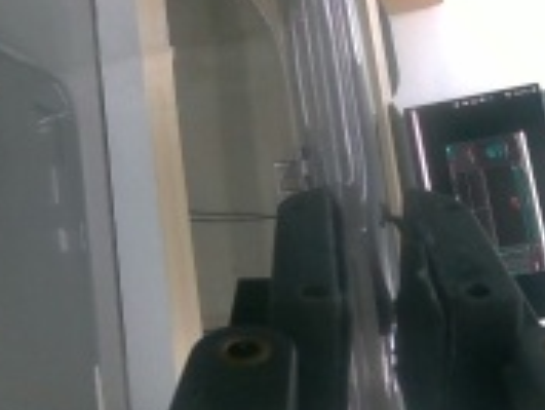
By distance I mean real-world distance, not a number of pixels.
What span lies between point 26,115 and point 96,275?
3.05 inches

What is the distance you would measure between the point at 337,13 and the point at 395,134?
168.4 centimetres

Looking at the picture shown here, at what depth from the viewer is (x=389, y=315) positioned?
88mm

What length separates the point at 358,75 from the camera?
3.75 inches

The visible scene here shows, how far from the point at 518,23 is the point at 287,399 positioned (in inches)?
167.31

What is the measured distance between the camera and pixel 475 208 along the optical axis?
1.719 metres

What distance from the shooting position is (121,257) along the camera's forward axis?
327 mm

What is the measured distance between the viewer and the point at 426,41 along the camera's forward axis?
157.48 inches

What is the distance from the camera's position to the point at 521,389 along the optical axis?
6.7cm

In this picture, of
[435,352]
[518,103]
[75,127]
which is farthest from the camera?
[518,103]

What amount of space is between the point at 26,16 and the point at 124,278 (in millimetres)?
134

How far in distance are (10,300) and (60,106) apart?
9.3 cm

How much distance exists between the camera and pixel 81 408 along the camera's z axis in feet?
0.899

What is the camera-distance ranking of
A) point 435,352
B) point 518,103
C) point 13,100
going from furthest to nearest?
1. point 518,103
2. point 13,100
3. point 435,352

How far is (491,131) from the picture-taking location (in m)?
1.721

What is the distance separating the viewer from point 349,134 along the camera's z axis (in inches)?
3.71

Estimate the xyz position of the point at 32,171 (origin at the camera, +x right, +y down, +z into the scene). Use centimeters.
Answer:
(-9.5, -1.3, 27.0)

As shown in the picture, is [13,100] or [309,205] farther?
[13,100]

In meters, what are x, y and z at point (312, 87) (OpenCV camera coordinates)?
(0.006, -0.017, 0.095)

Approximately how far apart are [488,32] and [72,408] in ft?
13.327

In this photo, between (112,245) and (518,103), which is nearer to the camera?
(112,245)

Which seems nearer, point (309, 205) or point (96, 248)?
point (309, 205)

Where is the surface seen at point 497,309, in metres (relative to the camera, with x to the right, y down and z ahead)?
(0.024, 0.011, 0.071)
